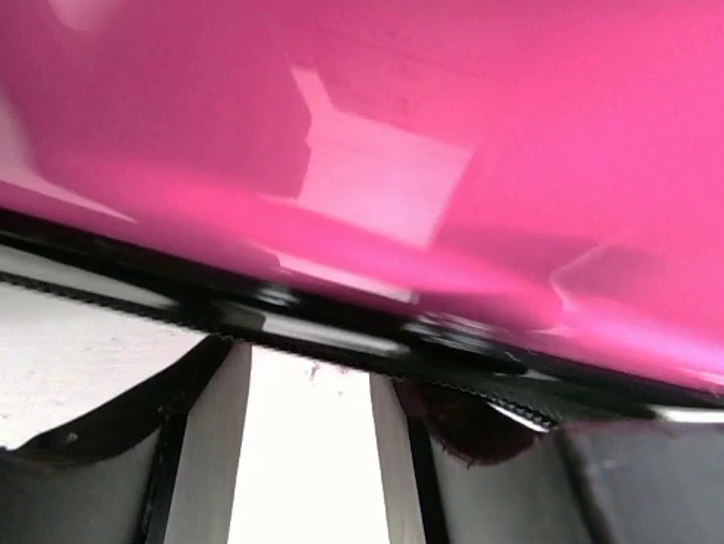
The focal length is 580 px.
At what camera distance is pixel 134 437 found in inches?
2.81

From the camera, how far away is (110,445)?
6.7cm

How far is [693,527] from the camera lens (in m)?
0.032

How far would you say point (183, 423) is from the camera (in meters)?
0.081

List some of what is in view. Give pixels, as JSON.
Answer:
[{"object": "luggage", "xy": [446, 82]}]

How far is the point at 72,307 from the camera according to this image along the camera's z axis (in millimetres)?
175

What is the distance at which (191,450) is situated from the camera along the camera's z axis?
85 millimetres

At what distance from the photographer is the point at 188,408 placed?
0.085m

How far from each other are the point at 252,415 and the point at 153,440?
5.04 inches

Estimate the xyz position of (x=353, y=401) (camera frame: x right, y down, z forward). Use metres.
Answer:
(-0.003, 0.047, 0.211)

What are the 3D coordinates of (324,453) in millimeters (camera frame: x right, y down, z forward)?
(-13, 64, 203)

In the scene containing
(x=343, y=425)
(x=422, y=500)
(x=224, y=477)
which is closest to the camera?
(x=422, y=500)

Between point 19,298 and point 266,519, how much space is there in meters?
0.106

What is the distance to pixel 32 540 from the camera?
4.6 centimetres

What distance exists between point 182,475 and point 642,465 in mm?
64

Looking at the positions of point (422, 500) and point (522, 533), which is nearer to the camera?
point (522, 533)

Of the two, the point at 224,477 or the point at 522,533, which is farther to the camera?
the point at 224,477

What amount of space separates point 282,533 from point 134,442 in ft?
0.462
